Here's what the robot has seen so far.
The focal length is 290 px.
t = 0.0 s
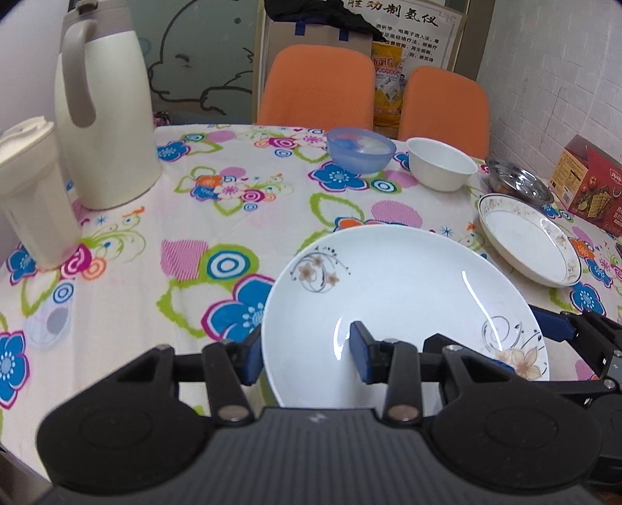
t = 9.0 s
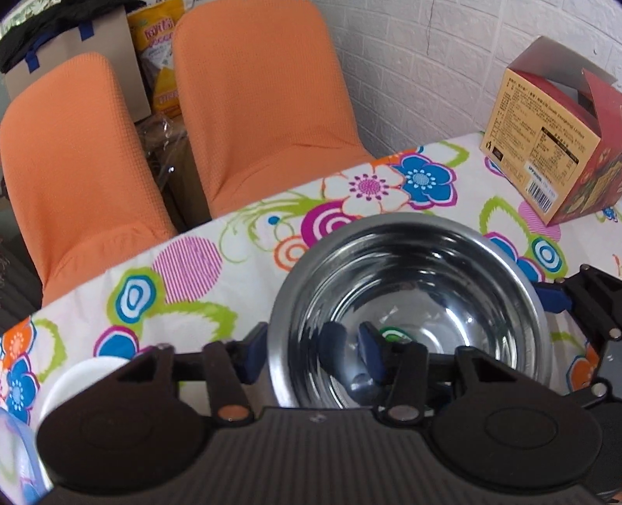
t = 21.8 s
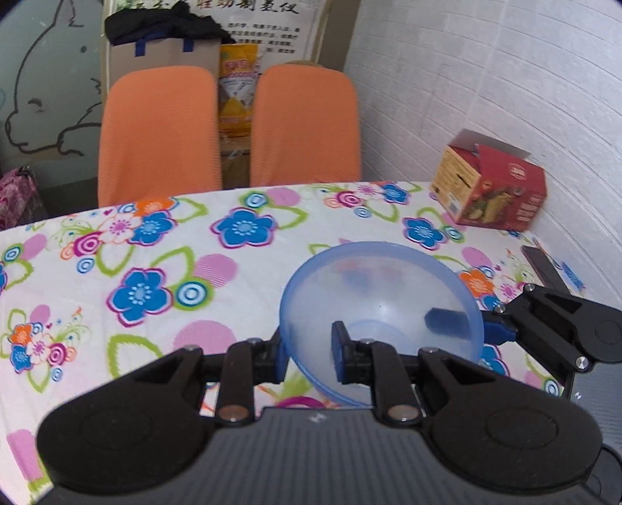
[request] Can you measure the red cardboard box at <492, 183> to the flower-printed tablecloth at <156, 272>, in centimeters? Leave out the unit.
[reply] 53.7
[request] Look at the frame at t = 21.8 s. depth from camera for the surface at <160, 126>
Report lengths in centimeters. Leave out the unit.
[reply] 63.6
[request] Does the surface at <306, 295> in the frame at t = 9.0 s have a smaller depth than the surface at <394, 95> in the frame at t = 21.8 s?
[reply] Yes.
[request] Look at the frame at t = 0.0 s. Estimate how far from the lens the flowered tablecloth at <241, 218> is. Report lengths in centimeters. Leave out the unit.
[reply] 29.6
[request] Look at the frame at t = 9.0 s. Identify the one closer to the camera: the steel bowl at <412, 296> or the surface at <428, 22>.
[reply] steel bowl at <412, 296>
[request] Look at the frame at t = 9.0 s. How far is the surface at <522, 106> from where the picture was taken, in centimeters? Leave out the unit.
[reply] 19.6
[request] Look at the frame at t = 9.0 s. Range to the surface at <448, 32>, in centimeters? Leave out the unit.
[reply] 39.9
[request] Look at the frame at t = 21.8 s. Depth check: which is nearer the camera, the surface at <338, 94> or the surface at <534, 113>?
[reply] surface at <534, 113>
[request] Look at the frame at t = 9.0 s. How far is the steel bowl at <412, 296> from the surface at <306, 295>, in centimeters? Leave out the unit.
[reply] 7.0
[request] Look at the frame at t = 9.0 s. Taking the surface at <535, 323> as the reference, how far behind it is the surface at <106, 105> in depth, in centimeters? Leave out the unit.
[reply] 23.7
